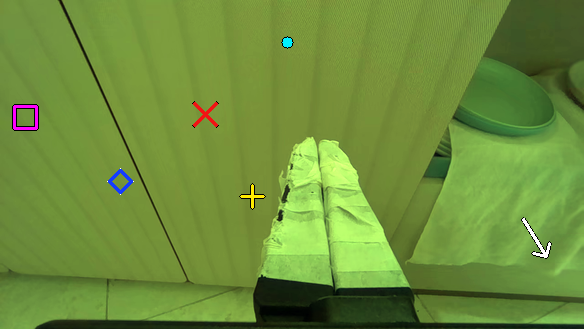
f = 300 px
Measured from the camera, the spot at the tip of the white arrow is 21.5 inches away.
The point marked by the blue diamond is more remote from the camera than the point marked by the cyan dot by 6.0 inches.
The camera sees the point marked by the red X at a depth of 13.8 inches.
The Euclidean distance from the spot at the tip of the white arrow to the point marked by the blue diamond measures 29.4 inches.
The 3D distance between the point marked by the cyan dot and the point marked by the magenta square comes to 13.3 inches.
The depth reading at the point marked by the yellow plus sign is 17.7 inches.
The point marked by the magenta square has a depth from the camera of 14.3 inches.
